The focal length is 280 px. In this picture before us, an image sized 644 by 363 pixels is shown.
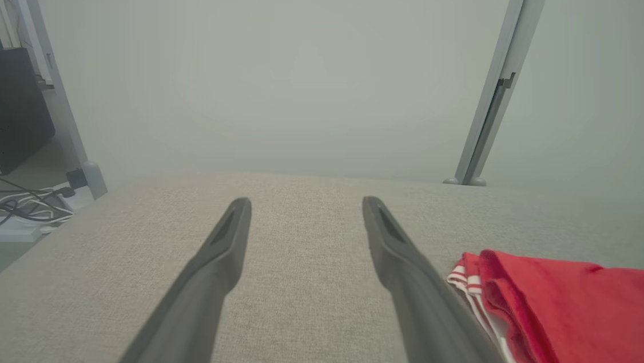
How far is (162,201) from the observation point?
0.350 m

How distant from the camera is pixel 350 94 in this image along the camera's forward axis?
64.4cm

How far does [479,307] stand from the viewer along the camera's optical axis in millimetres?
220

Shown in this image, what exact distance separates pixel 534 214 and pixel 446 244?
159 millimetres

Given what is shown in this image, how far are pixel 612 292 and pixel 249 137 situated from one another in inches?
25.77

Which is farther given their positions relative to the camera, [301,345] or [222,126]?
[222,126]

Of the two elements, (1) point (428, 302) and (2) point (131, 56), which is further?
(2) point (131, 56)

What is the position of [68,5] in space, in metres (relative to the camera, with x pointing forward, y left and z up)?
(0.541, 0.531, 0.370)

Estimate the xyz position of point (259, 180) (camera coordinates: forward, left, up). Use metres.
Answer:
(0.415, 0.093, 0.001)

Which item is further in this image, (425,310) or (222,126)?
(222,126)

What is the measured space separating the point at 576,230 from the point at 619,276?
0.140 meters

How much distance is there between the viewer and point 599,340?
168 mm

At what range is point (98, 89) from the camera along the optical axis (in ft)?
2.049

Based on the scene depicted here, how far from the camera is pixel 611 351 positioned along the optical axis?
16.2 centimetres

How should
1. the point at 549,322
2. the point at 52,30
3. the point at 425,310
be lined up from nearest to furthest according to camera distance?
the point at 425,310, the point at 549,322, the point at 52,30

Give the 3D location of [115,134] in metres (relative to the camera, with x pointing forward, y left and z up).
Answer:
(0.677, 0.520, 0.119)

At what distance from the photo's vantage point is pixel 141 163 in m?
0.714

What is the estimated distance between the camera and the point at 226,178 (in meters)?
0.419

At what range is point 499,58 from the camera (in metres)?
0.617

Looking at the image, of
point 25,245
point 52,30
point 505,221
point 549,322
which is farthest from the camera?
point 25,245

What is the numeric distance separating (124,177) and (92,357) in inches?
26.98

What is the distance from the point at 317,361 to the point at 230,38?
2.024 feet

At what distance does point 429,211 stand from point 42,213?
1.268m
